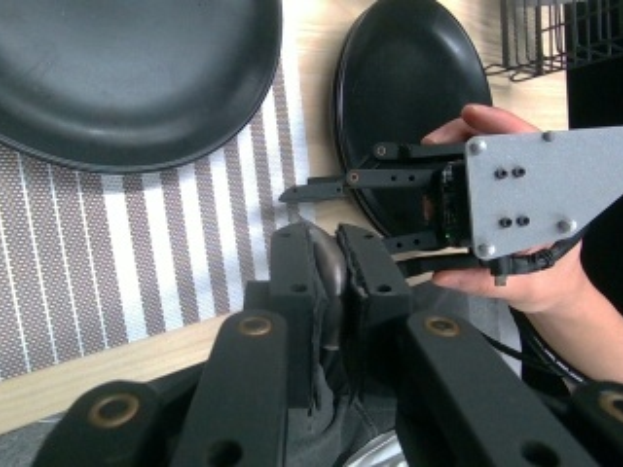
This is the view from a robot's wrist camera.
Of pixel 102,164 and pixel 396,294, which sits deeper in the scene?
I'd go with pixel 102,164.
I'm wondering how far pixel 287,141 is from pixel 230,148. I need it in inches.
2 inches or so.
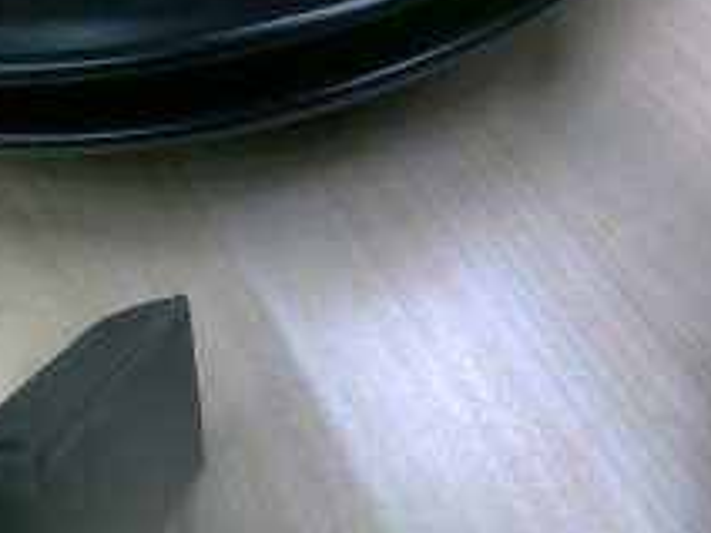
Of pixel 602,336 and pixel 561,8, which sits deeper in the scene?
I'd go with pixel 561,8.
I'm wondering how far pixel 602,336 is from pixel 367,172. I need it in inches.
2 inches or so.
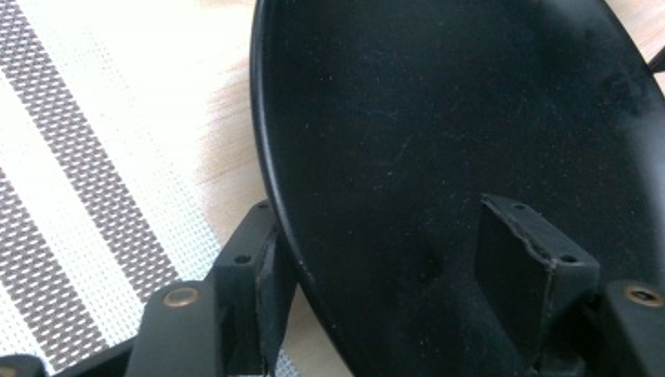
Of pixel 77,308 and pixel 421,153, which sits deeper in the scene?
I'd go with pixel 421,153.
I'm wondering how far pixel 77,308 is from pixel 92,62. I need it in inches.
3 inches or so.
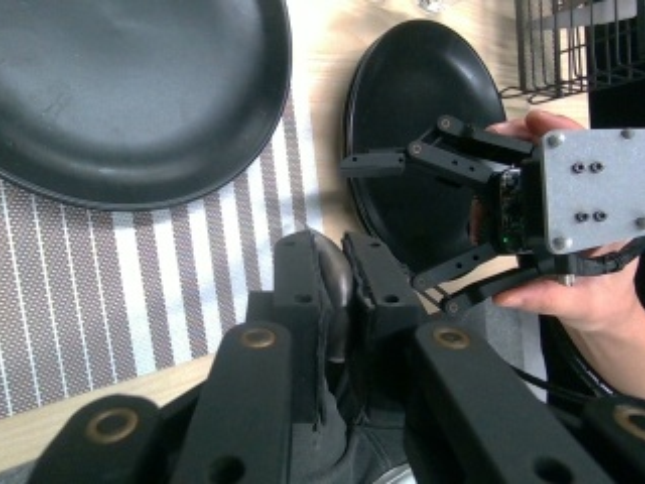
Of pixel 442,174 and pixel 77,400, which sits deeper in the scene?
I'd go with pixel 442,174.
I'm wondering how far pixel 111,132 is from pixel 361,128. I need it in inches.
7 inches or so.
